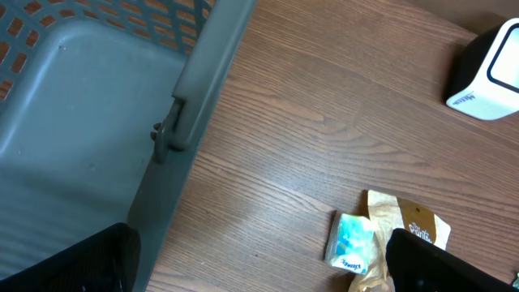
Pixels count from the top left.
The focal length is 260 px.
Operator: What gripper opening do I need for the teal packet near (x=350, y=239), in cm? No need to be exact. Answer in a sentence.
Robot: I'd put it at 6 cm.
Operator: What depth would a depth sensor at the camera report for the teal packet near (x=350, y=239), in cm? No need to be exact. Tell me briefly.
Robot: Close to 35 cm.
